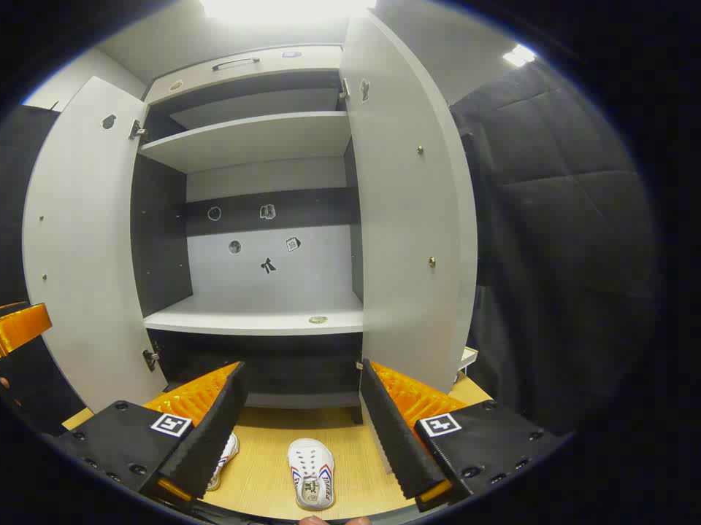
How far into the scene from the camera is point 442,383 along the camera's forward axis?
0.455 ft

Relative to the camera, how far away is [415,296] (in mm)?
193

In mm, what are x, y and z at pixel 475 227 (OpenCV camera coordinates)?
(77, -24, 125)

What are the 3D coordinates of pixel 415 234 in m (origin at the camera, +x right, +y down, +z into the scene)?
(0.054, -0.026, 0.184)

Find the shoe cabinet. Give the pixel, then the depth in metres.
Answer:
(253, 138), 0.419 metres

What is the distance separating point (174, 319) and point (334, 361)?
40.3cm

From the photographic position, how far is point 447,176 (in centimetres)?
12.6

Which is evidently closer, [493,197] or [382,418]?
[382,418]

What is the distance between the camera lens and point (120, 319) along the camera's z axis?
0.25m

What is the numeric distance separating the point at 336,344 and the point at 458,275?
0.56 metres

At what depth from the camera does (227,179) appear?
23.03 inches

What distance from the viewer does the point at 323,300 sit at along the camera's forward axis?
0.56 m

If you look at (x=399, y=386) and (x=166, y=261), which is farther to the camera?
(x=166, y=261)

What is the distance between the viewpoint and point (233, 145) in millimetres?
429

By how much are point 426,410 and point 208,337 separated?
0.66 metres

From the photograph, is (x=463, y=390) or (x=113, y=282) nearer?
(x=113, y=282)

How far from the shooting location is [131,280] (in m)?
0.31

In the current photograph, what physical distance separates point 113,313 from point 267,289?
44.4 cm
